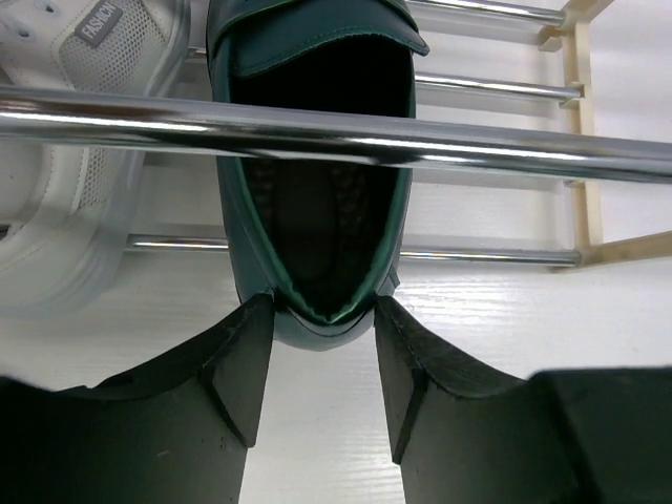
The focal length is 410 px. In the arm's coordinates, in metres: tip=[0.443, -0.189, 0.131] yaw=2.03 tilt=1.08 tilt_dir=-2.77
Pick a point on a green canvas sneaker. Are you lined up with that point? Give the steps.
Green canvas sneaker: pixel (313, 226)
Where the gripper would land if lowered straight down: (322, 302)
Offset right in the picture ≈ 0.001 m
Offset up in the picture ≈ 0.040 m
Picture right, in the arm's axes = (cos(yaw), sin(yaw)) = (cos(2.03), sin(2.03)) = (-0.443, 0.896)
Picture up, in the arm's axes = (-sin(yaw), cos(yaw)) = (-0.896, -0.443)
Move = offset right * picture right + offset up * picture up = 0.001 * (-0.443, 0.896) + 0.040 * (-0.896, -0.443) = (-0.036, -0.017) m
Goal = tip + move = (0.443, -0.189) + (-0.036, -0.017) = (0.407, -0.206) m
Length of the move = sqrt((-0.036)^2 + (-0.017)^2) = 0.040 m
Lined up (within 0.02 m)? 0.040 >= 0.02, so no
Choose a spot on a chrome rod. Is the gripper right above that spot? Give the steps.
Chrome rod: pixel (68, 118)
Where the gripper would land if lowered straight down: (322, 302)
Offset right in the picture ≈ -0.056 m
Offset up in the picture ≈ 0.027 m
Picture right, in the arm's axes = (cos(yaw), sin(yaw)) = (cos(2.03), sin(2.03)) = (-0.443, 0.896)
Picture up, in the arm's axes = (-sin(yaw), cos(yaw)) = (-0.896, -0.443)
Move = offset right * picture right + offset up * picture up = -0.056 * (-0.443, 0.896) + 0.027 * (-0.896, -0.443) = (0.001, -0.062) m
Goal = tip + move = (0.443, -0.189) + (0.001, -0.062) = (0.444, -0.251) m
Length of the move = sqrt(0.001^2 + (-0.062)^2) = 0.062 m
Lined up (within 0.02 m)? 0.062 >= 0.02, so no
